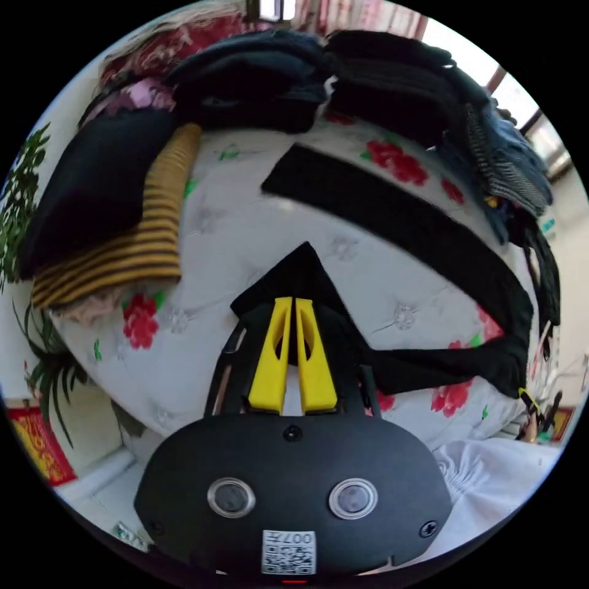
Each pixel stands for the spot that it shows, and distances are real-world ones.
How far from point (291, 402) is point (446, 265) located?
0.942 feet

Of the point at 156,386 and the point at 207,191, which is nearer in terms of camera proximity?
the point at 156,386

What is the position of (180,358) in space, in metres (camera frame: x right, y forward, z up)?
(-0.134, 0.167, -0.068)

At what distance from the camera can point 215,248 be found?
0.612 ft

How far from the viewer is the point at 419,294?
0.19m

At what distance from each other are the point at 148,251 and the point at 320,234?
0.644 ft

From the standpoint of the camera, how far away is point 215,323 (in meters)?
0.18

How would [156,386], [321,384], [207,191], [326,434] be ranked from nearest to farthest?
[326,434] → [321,384] → [156,386] → [207,191]

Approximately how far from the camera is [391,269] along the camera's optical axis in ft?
0.64

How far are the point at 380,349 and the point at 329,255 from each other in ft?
0.41

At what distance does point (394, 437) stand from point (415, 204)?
306 millimetres

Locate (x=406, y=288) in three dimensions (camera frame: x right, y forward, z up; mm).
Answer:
(140, 193, 14)

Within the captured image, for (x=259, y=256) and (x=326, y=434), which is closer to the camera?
(x=326, y=434)

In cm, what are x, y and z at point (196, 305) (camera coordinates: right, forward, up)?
(-11.3, 17.7, -0.7)

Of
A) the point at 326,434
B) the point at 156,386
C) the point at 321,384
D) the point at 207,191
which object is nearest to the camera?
the point at 326,434

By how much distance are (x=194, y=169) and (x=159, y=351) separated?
27.4 cm

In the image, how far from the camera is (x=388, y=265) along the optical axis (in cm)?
19.6

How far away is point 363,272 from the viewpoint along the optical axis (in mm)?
193

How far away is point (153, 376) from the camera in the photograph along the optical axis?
15.9cm

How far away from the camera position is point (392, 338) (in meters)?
0.18

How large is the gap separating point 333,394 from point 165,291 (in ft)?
0.70

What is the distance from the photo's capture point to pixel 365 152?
0.732ft

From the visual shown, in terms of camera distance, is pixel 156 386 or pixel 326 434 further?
pixel 156 386
